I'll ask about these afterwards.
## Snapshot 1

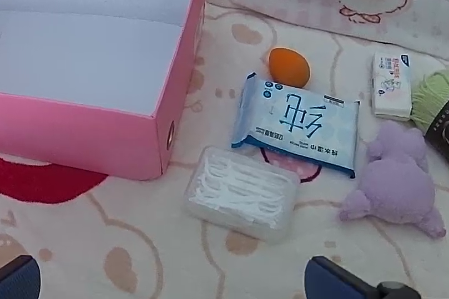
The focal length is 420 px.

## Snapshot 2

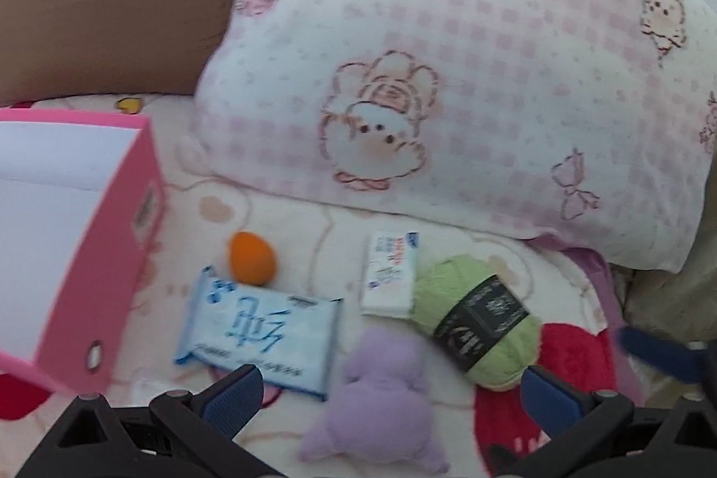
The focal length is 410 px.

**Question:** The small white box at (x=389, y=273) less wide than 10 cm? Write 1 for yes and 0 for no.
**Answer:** 1

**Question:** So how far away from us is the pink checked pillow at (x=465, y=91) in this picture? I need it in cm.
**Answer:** approx. 35.3 cm

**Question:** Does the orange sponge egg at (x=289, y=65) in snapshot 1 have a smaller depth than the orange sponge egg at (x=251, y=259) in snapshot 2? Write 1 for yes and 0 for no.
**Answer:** 0

